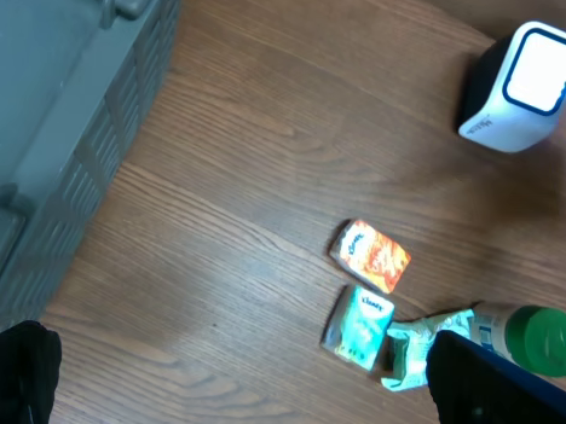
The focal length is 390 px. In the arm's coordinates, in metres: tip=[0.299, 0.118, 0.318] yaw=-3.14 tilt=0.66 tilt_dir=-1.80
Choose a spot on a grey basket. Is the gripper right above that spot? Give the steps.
Grey basket: pixel (10, 75)
Spot straight below the gripper: (185, 294)
Gap right in the picture ≈ -0.185 m
Gap up in the picture ≈ 0.216 m
Picture right, in the arm's axes = (cos(yaw), sin(yaw)) = (cos(-3.14), sin(-3.14)) = (-1.000, -0.002)
Picture up, in the arm's axes = (-sin(yaw), cos(yaw)) = (0.002, -1.000)
Move = gap right × picture right + gap up × picture up = -0.185 × (-1.000, -0.002) + 0.216 × (0.002, -1.000) = (0.185, -0.216) m
Goal = tip + move = (0.299, 0.118) + (0.185, -0.216) = (0.484, -0.098) m
Length of the move = √(0.185² + (-0.216)²) = 0.284 m
Lined up (within 0.02 m)? 0.284 ≥ 0.02, so no
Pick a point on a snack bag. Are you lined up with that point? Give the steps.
Snack bag: pixel (369, 255)
Spot straight below the gripper: (185, 294)
Gap right in the picture ≈ 0.193 m
Gap up in the picture ≈ 0.042 m
Picture right, in the arm's axes = (cos(yaw), sin(yaw)) = (cos(-3.14), sin(-3.14)) = (-1.000, -0.002)
Picture up, in the arm's axes = (-sin(yaw), cos(yaw)) = (0.002, -1.000)
Move = gap right × picture right + gap up × picture up = 0.193 × (-1.000, -0.002) + 0.042 × (0.002, -1.000) = (-0.193, -0.042) m
Goal = tip + move = (0.299, 0.118) + (-0.193, -0.042) = (0.106, 0.076) m
Length of the move = √((-0.193)² + (-0.042)²) = 0.198 m
Lined up (within 0.02 m)? 0.198 ≥ 0.02, so no
